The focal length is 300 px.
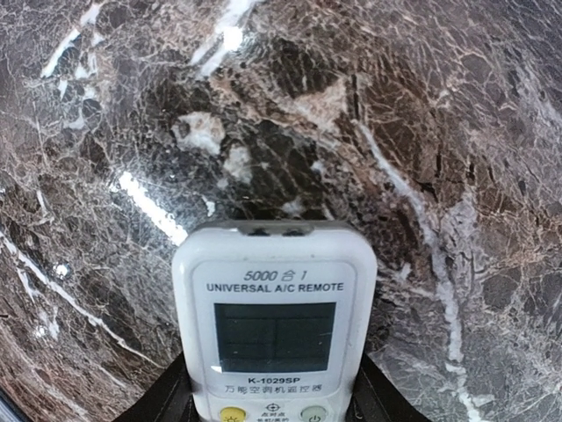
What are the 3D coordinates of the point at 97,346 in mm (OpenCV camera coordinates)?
(-85, 65, 119)

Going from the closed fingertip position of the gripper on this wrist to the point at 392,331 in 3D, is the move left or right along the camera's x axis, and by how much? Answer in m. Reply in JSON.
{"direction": "right", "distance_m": 0.040}

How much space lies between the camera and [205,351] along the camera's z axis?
7.2 cm

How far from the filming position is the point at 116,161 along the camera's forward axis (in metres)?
0.09

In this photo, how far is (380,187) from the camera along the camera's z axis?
8.0cm

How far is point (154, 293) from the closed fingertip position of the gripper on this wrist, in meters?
0.05

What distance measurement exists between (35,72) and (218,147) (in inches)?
3.63

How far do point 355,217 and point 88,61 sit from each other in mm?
105

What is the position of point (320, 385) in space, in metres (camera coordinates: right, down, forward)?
(0.013, 0.048, 0.074)

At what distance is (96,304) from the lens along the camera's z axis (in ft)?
0.36

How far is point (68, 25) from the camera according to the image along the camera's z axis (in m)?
0.08

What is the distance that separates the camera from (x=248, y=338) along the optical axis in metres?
0.07

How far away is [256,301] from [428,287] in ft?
0.18

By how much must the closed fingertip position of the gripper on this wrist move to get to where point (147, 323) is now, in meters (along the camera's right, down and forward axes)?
(-0.050, -0.008, 0.014)

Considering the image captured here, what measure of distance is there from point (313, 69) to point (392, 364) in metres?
0.10

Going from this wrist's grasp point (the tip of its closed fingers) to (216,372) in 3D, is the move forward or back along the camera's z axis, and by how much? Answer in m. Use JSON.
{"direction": "back", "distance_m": 0.021}

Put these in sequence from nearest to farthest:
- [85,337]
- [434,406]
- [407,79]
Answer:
1. [407,79]
2. [434,406]
3. [85,337]

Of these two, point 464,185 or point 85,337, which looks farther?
point 85,337

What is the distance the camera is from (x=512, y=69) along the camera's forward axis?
6.4 centimetres

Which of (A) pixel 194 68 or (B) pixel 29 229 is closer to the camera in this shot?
(A) pixel 194 68

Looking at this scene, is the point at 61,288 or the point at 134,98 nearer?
the point at 134,98

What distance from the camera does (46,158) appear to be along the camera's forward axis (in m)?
0.10

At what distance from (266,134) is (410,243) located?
0.172ft

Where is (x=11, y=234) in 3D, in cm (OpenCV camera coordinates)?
(-13.3, 1.1, 11.3)

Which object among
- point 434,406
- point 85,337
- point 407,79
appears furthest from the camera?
point 85,337

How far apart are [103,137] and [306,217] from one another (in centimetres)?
7.4

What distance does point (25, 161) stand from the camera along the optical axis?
0.329 ft
